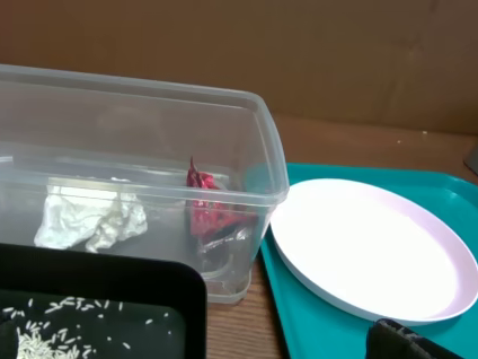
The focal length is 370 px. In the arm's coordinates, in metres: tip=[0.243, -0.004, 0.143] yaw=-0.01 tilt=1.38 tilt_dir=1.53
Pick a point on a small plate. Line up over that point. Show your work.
Small plate: at (369, 250)
Spot straight below the gripper: below the image
Offset right in the image ~ 0.188 m
Offset up in the image ~ 0.199 m
Image right, in the arm's axes = (cos(yaw), sin(yaw)) = (cos(-0.01), sin(-0.01)) = (1.000, -0.010)
Image up, in the arm's axes = (-sin(yaw), cos(yaw)) = (0.010, 1.000)
Move = offset right * image right + offset up * image up = 0.188 * (1.000, -0.010) + 0.199 * (0.010, 1.000) = (0.190, 0.197) m
New position = tip + move = (0.243, -0.004) + (0.190, 0.197) = (0.433, 0.193) m
Length of the move = sqrt(0.190**2 + 0.197**2) = 0.274 m
Lined up already (within 0.02 m)? 0.274 >= 0.02, so no
